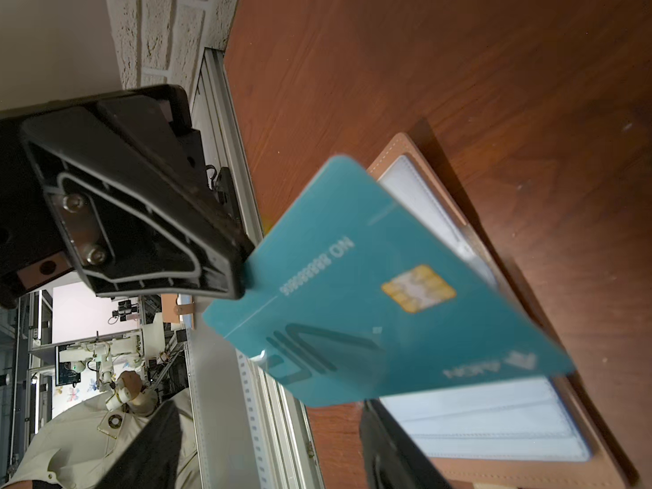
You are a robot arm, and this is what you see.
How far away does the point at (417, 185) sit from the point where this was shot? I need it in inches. 7.0 inches
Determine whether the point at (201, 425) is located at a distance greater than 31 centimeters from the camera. yes
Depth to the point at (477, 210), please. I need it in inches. 6.2 inches
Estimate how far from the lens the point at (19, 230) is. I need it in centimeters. 11.5 centimeters
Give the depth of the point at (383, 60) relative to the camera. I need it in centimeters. 19.1 centimeters
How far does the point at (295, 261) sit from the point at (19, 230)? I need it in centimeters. 13.3 centimeters
